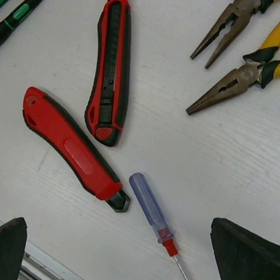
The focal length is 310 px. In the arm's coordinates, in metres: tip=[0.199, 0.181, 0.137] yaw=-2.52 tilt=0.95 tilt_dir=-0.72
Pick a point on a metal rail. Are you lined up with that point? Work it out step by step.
Metal rail: pixel (62, 274)
Spot straight below the gripper: (166, 213)
Gap right in the image ≈ -0.111 m
Gap up in the image ≈ -0.064 m
Image right, in the arm's axes = (cos(yaw), sin(yaw)) = (cos(-2.52), sin(-2.52)) = (-0.813, -0.582)
Image up, in the arm's axes = (-sin(yaw), cos(yaw)) = (0.582, -0.813)
Move = gap right × image right + gap up × image up = -0.111 × (-0.813, -0.582) + (-0.064) × (0.582, -0.813) = (0.053, 0.117) m
Target = tip + move = (0.199, 0.181) + (0.053, 0.117) = (0.252, 0.298) m
Length of the move = √(0.053² + 0.117²) = 0.128 m
Lined up (within 0.02 m)? 0.128 ≥ 0.02, so no
